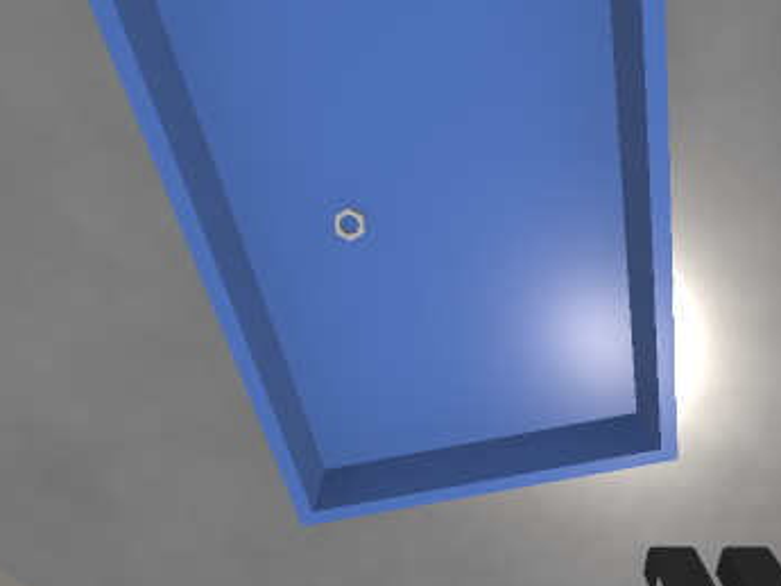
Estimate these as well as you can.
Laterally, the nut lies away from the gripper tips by 8.2 centimeters to the left.
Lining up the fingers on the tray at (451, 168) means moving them 4.6 centimeters to the left and 5.6 centimeters up.
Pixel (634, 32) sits 13.7 centimeters from the gripper's fingertips.
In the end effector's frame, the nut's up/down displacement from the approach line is 3.5 centimeters up.
